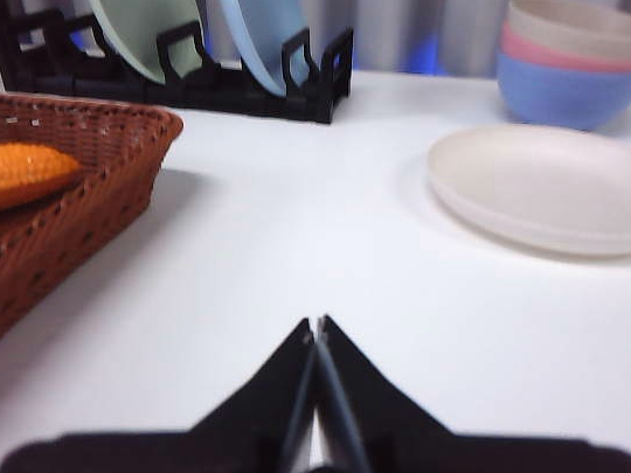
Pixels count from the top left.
<question>Let me check the distance from the black dish rack at (x=226, y=80) to the basket at (x=74, y=214). Answer in cm. Answer in a sentence.</question>
<answer>It's about 43.6 centimetres.</answer>
<question>The black dish rack at (x=226, y=80) and the point at (x=333, y=223): which one is nearer to the camera? Answer in a sentence.</question>
<answer>The point at (x=333, y=223) is nearer.</answer>
<question>Please tell me the depth of the basket at (x=74, y=214) as seen from the camera. Answer in cm. Tell me briefly.</question>
<answer>Maybe 28.1 centimetres.</answer>
